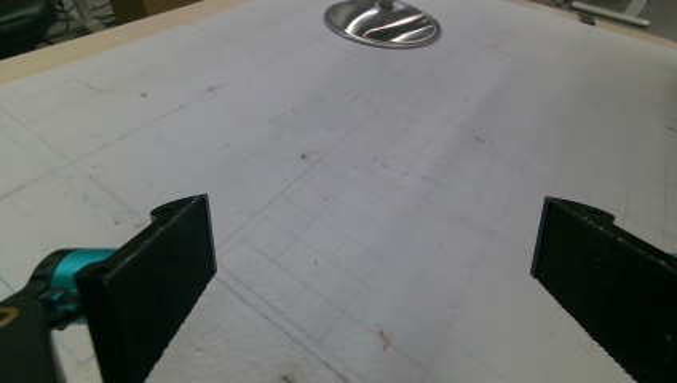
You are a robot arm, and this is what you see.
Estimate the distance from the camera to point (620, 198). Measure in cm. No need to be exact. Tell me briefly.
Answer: Roughly 26 centimetres.
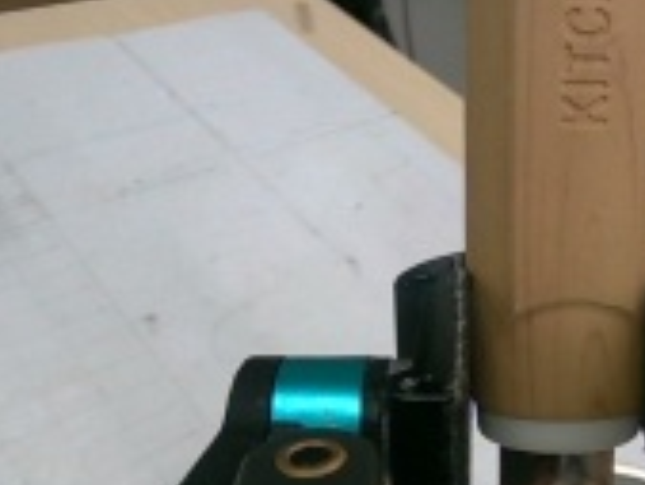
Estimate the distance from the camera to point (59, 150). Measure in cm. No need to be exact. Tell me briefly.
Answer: Roughly 57 centimetres.
